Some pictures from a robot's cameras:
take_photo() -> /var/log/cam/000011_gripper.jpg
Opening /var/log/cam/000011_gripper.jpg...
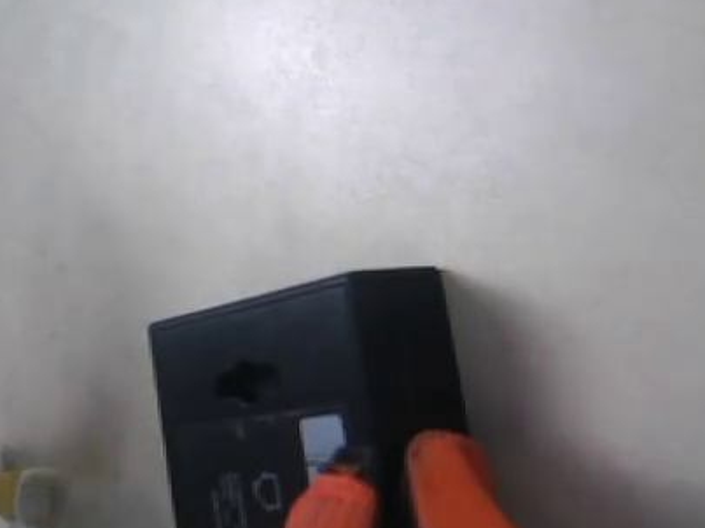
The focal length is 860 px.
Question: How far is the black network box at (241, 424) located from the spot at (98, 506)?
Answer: around 10 cm

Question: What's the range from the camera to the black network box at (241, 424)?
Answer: around 13 cm

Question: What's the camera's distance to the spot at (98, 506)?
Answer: around 21 cm

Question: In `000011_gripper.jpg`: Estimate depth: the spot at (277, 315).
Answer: around 13 cm

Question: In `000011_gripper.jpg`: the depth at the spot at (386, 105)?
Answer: around 15 cm

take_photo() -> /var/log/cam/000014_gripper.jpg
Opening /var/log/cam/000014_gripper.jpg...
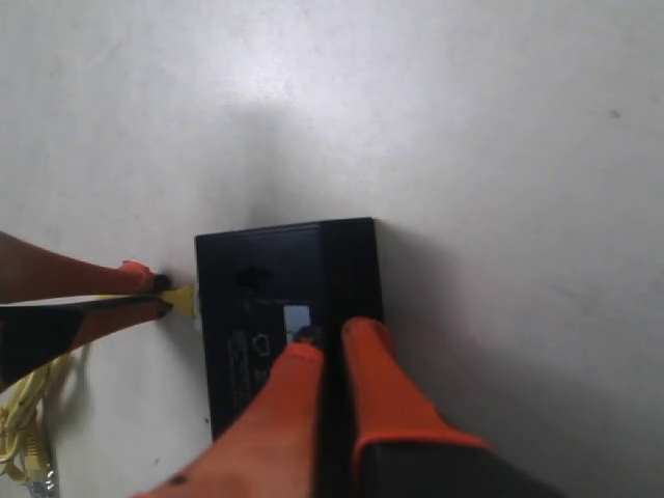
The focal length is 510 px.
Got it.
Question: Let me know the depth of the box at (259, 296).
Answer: around 13 cm

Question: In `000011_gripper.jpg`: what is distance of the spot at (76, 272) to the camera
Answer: around 22 cm

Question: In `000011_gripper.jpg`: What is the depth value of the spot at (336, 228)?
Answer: around 16 cm

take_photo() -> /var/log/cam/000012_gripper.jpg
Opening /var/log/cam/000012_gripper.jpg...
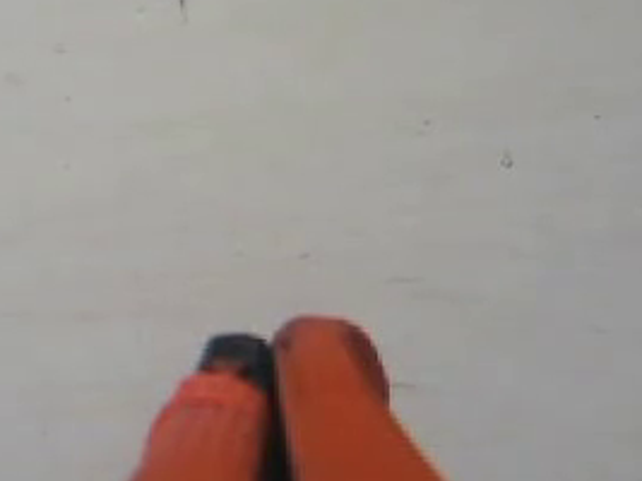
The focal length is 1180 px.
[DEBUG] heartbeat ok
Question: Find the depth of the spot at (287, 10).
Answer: around 50 cm

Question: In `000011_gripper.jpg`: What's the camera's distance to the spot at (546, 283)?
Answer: around 13 cm

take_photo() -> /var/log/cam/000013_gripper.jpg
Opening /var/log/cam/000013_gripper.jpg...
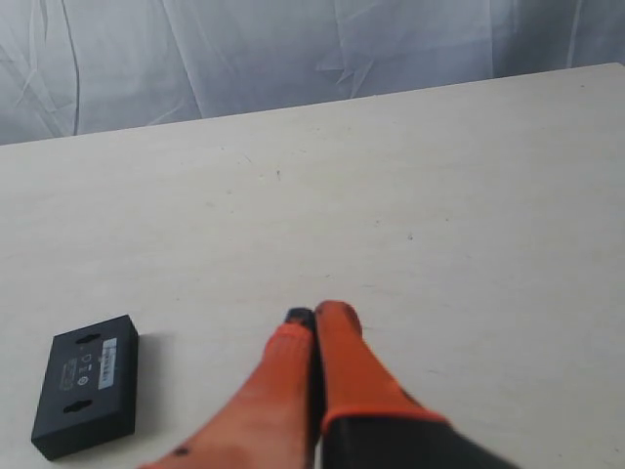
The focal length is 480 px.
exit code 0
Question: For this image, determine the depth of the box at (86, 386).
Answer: around 30 cm

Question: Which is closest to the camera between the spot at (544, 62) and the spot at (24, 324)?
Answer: the spot at (24, 324)

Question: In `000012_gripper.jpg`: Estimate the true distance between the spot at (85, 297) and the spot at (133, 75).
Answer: around 13 cm

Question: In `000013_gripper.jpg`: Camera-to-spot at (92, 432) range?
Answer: around 29 cm

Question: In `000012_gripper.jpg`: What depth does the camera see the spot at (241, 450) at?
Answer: around 9 cm

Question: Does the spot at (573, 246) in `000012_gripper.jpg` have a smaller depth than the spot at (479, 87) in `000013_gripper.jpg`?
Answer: yes

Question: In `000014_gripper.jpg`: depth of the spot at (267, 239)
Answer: around 13 cm

